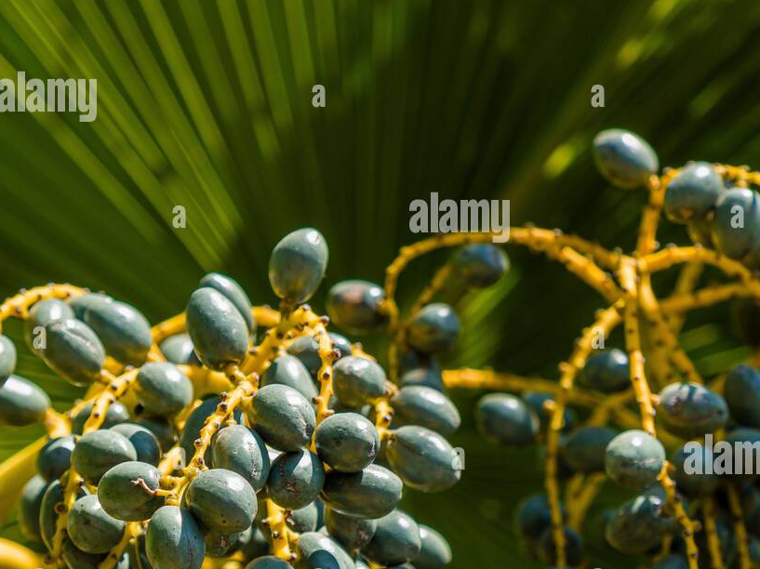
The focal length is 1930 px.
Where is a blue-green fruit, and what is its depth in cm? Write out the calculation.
Position in the image: (216, 328)
Edges: (197, 288), (233, 363)
Size in the image = √((233 - 197)² + (363 - 288)²) = 83 px
Physical size ≈ 1.9 cm
Depth = focal length × physical size / size in the image = 1930 × 1.9 / 83 = 44.2 cm
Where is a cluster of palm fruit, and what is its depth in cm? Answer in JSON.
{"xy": [219, 453], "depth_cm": 41.0}
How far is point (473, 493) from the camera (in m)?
0.630
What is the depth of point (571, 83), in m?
0.625
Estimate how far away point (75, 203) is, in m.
0.624
